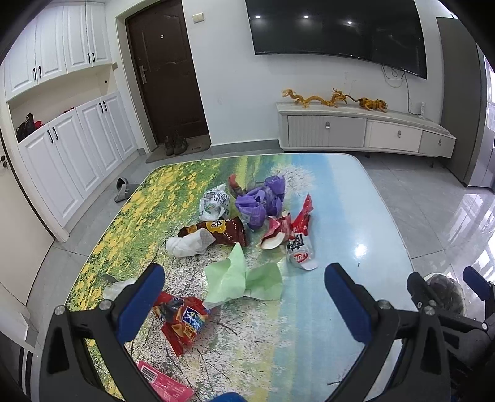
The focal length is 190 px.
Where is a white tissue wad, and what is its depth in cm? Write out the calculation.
Pixel: (196, 242)
Endpoints: (187, 234), (194, 255)
Apparent span = sqrt((194 - 187)^2 + (255 - 234)^2) = 22 px
Physical span ≈ 3.1 cm
Depth = focal length * physical span / apparent span = 190 * 3.1 / 22 = 26.8 cm
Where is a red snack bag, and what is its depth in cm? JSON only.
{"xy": [182, 316], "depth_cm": 15.9}
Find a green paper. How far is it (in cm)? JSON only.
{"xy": [231, 280], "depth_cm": 19.0}
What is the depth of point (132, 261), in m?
0.275
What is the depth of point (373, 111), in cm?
104.8
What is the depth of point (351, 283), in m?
0.078
